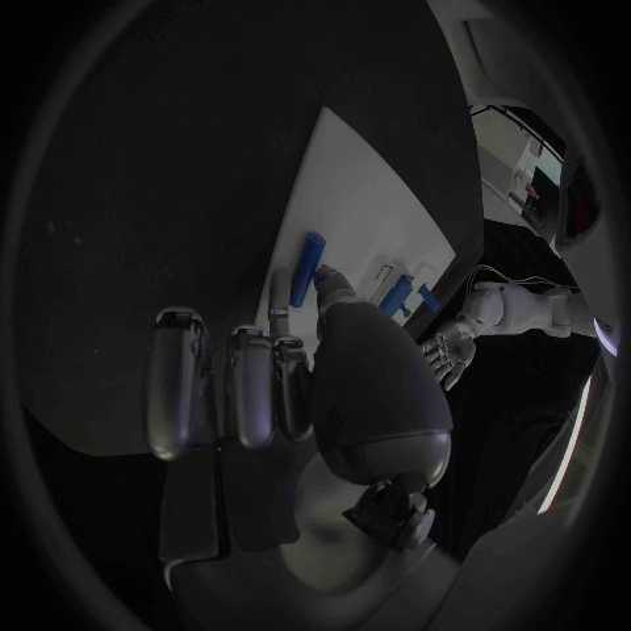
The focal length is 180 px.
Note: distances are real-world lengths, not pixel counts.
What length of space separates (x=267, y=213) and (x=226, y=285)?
2.35 inches

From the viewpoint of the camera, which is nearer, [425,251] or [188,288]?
[188,288]

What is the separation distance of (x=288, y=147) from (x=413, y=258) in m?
0.210

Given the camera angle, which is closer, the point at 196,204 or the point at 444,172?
the point at 196,204

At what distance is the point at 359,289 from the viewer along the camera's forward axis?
0.676ft

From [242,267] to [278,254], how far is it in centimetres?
3.0

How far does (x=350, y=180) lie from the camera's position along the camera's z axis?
116mm

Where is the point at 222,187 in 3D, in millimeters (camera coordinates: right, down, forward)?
(-55, -63, 91)

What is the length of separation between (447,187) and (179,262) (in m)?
0.299

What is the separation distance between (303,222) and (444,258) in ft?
1.037

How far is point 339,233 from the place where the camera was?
0.473 ft

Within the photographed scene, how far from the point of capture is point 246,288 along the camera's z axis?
14.8 cm

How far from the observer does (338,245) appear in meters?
0.152

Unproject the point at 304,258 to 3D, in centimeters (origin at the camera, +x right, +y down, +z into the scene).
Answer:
(-0.6, -3.6, 13.7)

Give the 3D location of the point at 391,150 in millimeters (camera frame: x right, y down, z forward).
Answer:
(64, -106, 111)

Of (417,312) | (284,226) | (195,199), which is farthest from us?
(417,312)

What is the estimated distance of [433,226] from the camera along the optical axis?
20.6 centimetres

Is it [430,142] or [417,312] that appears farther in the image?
[417,312]

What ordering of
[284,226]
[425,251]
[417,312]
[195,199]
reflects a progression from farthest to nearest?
1. [417,312]
2. [425,251]
3. [284,226]
4. [195,199]

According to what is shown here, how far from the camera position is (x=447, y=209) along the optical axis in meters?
0.200

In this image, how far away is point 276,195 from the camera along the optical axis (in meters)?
0.108

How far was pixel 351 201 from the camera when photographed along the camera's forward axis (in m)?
0.129

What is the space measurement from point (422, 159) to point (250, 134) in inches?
6.14
